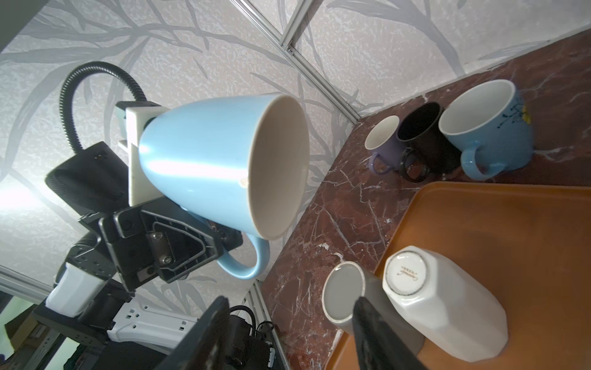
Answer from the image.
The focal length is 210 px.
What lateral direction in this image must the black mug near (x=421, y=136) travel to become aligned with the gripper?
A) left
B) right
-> A
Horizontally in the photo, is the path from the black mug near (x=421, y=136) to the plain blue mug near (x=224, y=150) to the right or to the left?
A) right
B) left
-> B
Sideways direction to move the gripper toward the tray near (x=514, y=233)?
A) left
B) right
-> B
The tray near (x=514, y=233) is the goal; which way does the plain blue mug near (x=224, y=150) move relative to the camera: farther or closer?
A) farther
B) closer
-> A
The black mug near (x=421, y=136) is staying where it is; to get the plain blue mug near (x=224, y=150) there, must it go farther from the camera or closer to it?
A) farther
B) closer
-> A
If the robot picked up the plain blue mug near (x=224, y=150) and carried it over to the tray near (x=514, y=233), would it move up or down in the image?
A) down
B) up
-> A
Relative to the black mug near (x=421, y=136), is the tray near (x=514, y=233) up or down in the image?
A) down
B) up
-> A
